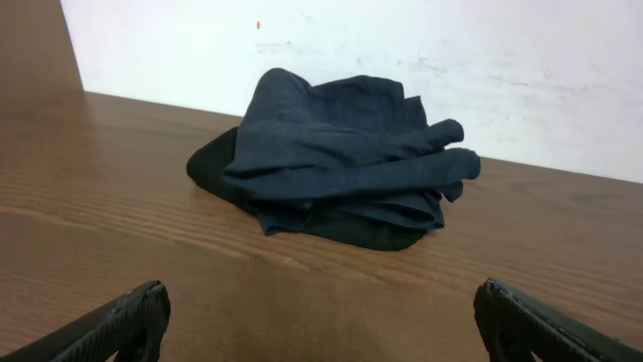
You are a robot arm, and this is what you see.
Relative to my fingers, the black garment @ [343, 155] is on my right.
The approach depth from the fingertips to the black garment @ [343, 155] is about 23 cm.
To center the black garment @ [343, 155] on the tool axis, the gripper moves 2 cm right and 4 cm down.
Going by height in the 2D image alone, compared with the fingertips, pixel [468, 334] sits lower.
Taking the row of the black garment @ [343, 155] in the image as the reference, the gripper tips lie below it.
